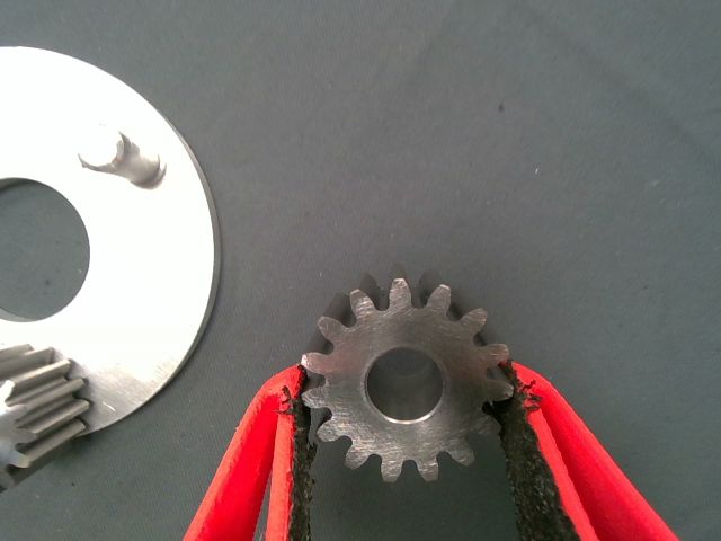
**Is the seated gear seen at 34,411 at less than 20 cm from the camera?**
yes

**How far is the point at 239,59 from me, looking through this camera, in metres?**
0.153 m

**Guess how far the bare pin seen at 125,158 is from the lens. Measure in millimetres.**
126 mm

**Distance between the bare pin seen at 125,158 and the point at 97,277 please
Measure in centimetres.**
4.9 cm

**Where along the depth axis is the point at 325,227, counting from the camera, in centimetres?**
15.7 cm

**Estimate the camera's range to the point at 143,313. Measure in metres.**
0.152 m

